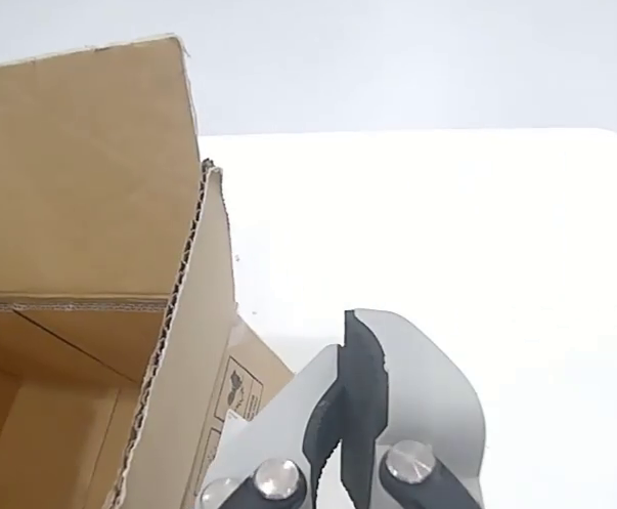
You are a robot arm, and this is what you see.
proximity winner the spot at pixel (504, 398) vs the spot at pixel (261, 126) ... The spot at pixel (504, 398).
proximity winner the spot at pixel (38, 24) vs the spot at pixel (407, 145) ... The spot at pixel (407, 145).
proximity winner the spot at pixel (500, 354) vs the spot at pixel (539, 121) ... The spot at pixel (500, 354).
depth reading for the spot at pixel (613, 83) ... 1.27 m.
